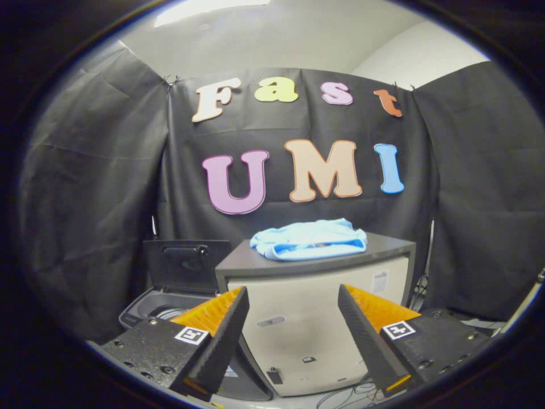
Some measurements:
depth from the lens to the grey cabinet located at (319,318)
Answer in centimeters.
28.3
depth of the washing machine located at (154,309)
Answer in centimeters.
50.2
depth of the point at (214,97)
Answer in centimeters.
86.0
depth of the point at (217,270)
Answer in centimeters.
28.6
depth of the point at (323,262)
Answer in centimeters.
28.0
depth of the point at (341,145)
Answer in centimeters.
83.6
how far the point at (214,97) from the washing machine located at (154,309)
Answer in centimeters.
121.9
